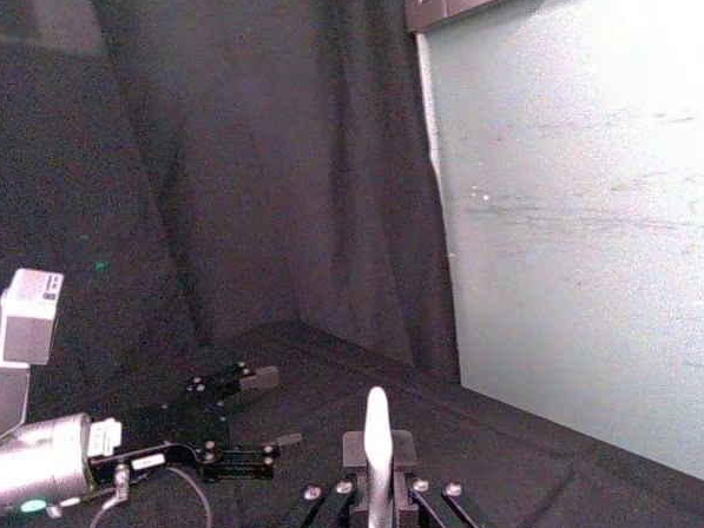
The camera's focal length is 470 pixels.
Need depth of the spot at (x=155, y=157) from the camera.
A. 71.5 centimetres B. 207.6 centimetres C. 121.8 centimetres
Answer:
A. 71.5 centimetres
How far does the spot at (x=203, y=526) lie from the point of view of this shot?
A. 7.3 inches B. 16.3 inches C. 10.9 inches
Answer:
B. 16.3 inches
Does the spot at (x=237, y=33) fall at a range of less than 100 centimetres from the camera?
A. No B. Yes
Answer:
B. Yes
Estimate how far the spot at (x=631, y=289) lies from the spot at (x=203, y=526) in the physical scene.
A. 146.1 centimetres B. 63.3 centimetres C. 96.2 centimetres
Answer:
B. 63.3 centimetres
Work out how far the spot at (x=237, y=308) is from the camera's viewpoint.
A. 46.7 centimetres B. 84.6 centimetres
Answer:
B. 84.6 centimetres
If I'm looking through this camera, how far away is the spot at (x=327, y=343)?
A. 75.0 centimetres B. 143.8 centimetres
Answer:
A. 75.0 centimetres
